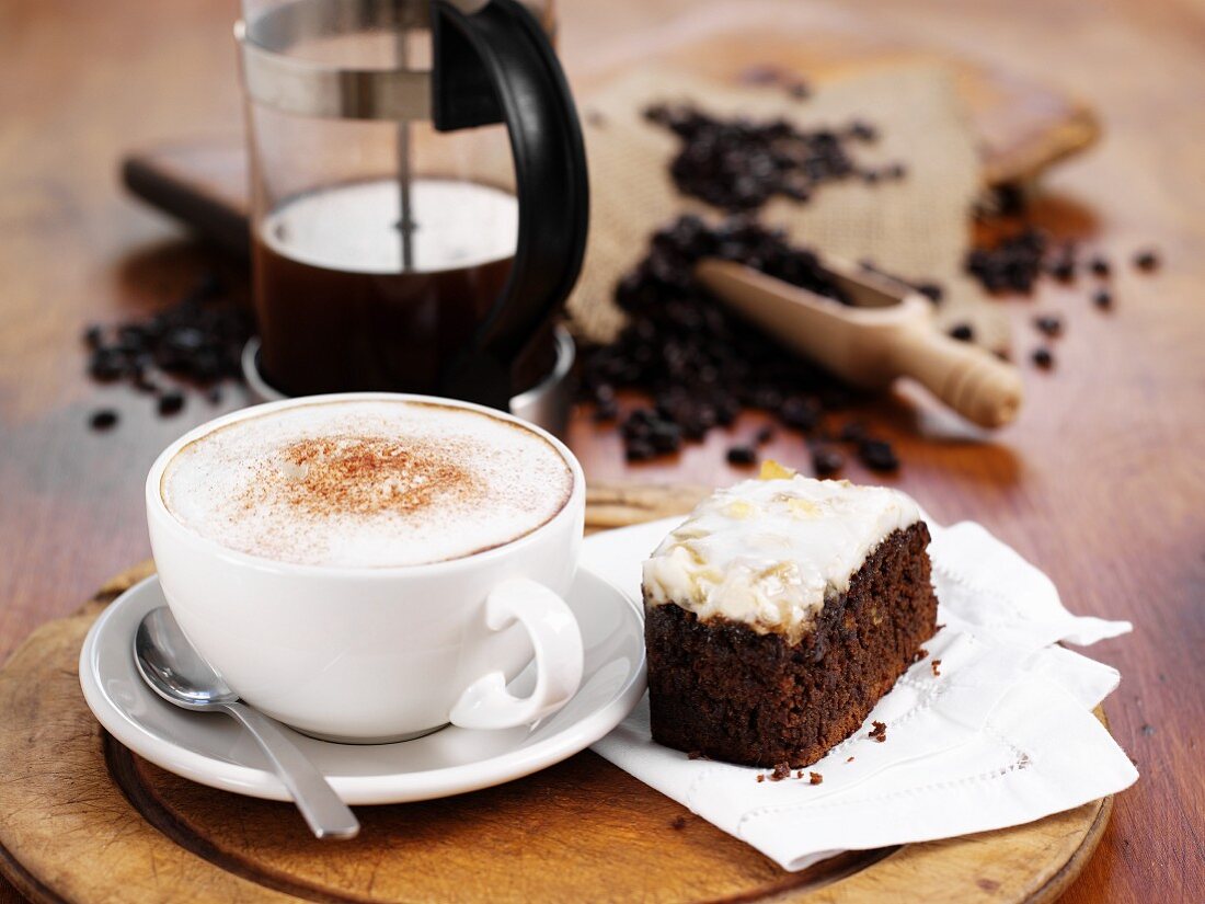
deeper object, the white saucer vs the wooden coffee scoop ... the wooden coffee scoop
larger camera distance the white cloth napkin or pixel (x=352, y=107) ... pixel (x=352, y=107)
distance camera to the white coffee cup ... 0.536 m
